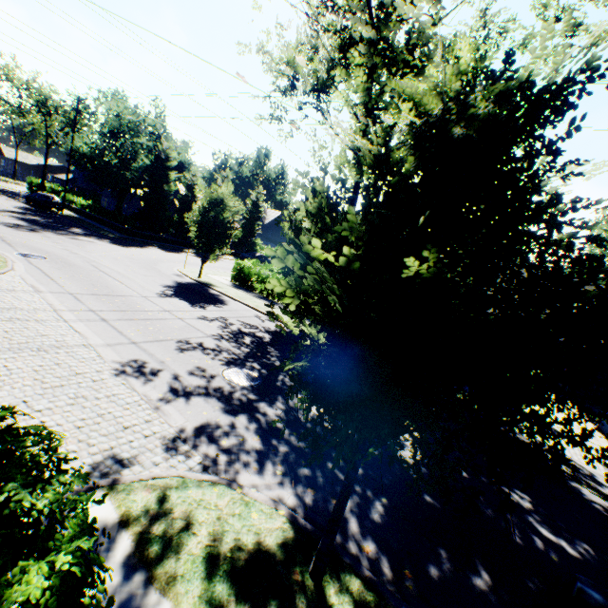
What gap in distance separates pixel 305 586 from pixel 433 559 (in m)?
2.33

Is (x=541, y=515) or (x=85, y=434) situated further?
(x=541, y=515)

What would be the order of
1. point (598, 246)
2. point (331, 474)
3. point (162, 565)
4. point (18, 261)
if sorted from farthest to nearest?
1. point (18, 261)
2. point (331, 474)
3. point (162, 565)
4. point (598, 246)

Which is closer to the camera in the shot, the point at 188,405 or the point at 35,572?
the point at 35,572

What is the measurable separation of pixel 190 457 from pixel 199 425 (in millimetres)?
925

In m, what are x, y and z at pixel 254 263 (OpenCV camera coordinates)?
(-3.83, -3.10, 23.38)

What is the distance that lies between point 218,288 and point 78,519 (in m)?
17.7

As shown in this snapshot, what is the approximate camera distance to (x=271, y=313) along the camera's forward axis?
396 centimetres

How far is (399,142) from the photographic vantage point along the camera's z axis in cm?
293

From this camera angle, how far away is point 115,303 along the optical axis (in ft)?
37.6

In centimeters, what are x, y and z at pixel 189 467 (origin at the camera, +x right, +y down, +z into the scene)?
(-190, 272, 505)

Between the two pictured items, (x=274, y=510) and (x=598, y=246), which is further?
(x=274, y=510)

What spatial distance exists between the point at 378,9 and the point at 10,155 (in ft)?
305

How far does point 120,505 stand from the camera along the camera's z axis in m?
4.02

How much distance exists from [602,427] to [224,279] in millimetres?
22367

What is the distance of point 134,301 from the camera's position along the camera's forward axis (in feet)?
40.4

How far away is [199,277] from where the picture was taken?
67.2 ft

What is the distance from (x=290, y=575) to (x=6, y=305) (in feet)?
33.5

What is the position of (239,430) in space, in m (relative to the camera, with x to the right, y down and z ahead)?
(-1.34, 2.65, 6.36)

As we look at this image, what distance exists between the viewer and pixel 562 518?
6.70 m

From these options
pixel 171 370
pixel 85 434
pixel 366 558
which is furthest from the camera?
pixel 171 370

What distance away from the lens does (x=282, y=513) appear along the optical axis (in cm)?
461

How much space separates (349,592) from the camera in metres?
3.80
